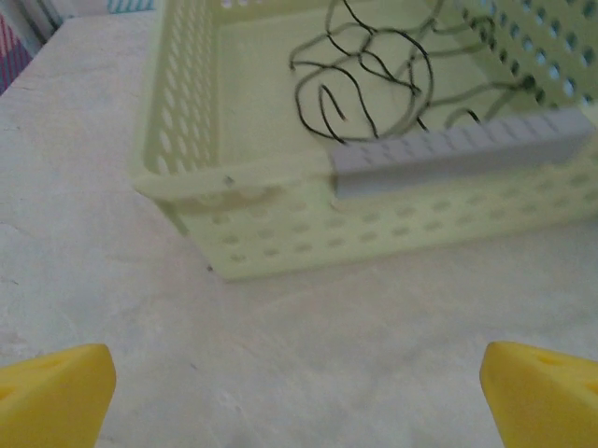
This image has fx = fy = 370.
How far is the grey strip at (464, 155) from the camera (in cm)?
11.6
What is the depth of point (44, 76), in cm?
32.8
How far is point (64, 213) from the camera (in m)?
0.224
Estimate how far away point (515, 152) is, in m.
0.110
